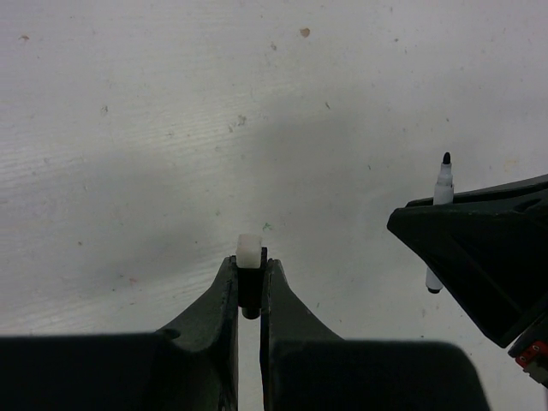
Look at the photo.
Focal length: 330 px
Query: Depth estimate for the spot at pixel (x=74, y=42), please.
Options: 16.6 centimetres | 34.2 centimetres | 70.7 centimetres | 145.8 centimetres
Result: 16.6 centimetres
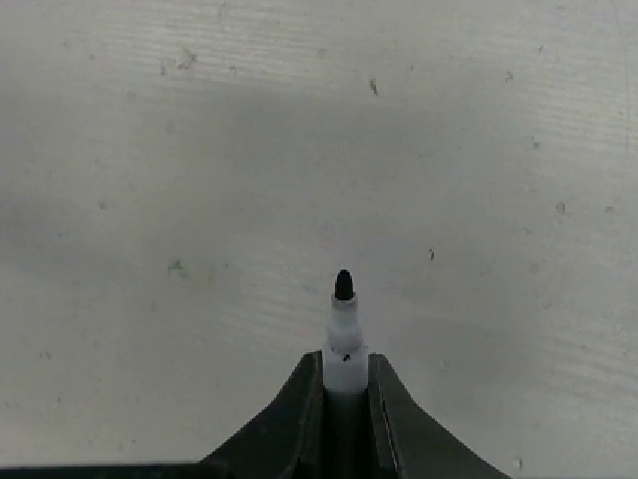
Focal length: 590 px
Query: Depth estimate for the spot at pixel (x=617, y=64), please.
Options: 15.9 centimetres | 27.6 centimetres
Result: 15.9 centimetres
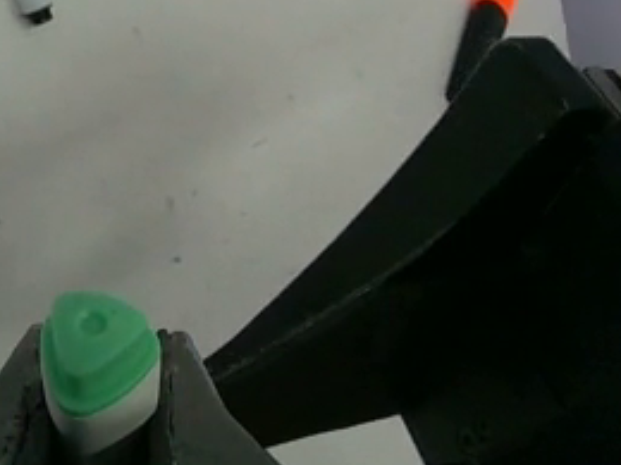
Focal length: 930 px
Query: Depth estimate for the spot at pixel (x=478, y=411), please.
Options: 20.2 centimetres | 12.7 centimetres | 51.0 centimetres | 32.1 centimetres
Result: 20.2 centimetres
